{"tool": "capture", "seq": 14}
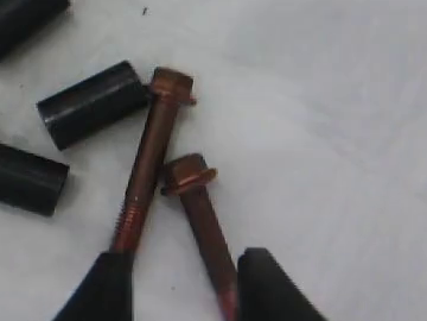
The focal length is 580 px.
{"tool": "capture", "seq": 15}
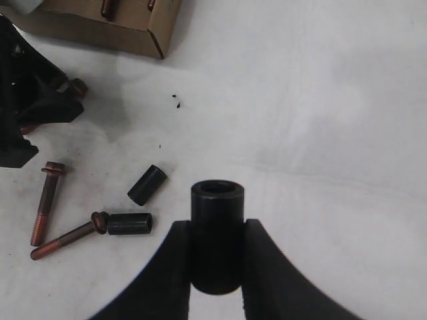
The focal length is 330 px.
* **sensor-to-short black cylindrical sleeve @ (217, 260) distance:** 0.103m
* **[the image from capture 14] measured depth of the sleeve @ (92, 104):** 0.190m
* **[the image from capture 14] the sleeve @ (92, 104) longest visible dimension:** 0.034m
